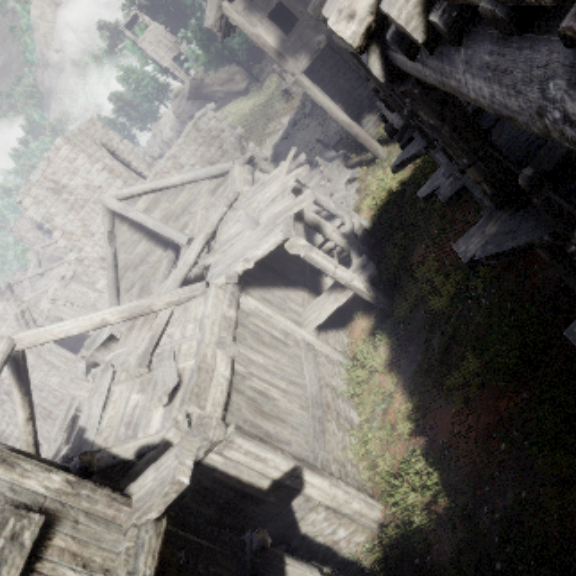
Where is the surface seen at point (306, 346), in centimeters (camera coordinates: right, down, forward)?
(58, 153, 1575)

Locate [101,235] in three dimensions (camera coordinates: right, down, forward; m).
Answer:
(-9.91, -2.98, 32.47)

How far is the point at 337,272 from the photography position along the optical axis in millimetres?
15052

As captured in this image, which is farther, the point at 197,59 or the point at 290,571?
the point at 197,59

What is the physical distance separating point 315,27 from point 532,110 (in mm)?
18901

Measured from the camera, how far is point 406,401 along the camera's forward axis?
505 inches

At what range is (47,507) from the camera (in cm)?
492

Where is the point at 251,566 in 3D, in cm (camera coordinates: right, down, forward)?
(-48, 411, 908)

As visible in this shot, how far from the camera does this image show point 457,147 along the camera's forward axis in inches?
218

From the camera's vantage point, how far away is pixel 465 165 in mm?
5593

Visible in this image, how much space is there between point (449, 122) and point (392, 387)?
30.0 feet

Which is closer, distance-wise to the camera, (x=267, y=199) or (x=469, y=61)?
(x=469, y=61)

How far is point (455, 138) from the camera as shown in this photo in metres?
5.47

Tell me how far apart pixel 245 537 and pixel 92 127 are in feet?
97.6

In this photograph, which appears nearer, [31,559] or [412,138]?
[31,559]

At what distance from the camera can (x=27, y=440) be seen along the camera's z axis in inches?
683

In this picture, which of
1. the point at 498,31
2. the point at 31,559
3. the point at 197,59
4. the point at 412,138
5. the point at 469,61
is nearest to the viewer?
the point at 498,31

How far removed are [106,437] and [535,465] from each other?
790 centimetres

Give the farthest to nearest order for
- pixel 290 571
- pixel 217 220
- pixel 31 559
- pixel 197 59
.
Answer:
1. pixel 197 59
2. pixel 217 220
3. pixel 290 571
4. pixel 31 559

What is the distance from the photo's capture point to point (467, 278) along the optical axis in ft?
40.4

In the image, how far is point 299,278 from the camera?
61.2ft

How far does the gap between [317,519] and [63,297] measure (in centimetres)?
2589

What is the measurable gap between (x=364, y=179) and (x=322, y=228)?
6.16 metres
